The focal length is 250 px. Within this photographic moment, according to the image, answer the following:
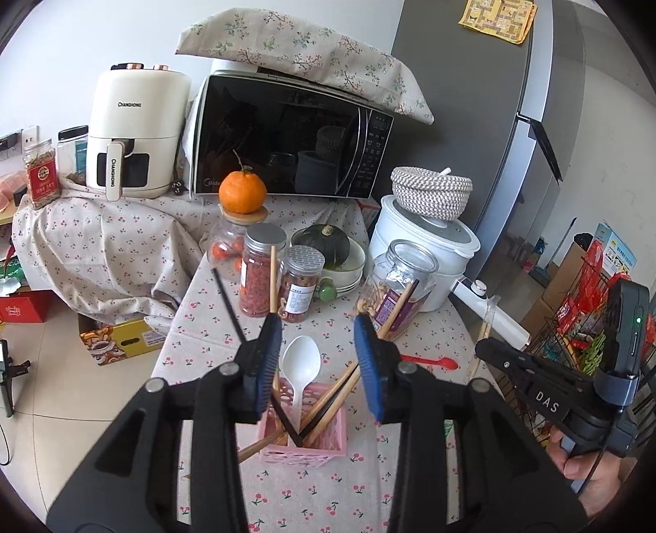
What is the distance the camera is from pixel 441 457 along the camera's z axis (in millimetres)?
41

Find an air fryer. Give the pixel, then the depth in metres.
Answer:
(135, 131), 0.356 metres

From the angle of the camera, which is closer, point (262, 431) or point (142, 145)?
point (262, 431)

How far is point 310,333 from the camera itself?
40.0 cm

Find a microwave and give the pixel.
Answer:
(287, 135)

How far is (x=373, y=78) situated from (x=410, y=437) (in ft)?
1.959

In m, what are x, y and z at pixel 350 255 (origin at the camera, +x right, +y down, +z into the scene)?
(0.068, -0.005, 0.503)

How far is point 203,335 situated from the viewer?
1.110 ft

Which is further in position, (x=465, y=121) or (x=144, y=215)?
(x=465, y=121)

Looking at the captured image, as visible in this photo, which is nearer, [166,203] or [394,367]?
[394,367]

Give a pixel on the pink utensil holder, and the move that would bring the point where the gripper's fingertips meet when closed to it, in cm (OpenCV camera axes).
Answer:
[304,443], offset (-1.3, 15.3, 7.3)

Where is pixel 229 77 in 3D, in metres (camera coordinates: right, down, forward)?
(-0.156, -0.321, 0.347)

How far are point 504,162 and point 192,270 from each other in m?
0.809

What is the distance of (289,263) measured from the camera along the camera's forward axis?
35.6 centimetres

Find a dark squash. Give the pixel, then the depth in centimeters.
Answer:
[328,246], 45.4 centimeters

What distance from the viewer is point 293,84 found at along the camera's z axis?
0.410 m

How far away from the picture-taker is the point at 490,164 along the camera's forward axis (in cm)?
50.1

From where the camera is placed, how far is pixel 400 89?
0.481m

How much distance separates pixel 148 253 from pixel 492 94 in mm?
934

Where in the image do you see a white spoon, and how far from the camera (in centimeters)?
(301, 365), 21.7 centimeters

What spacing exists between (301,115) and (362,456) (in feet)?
1.930

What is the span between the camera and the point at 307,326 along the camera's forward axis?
411 mm

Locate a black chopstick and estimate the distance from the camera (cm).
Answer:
(228, 304), 40.5 cm
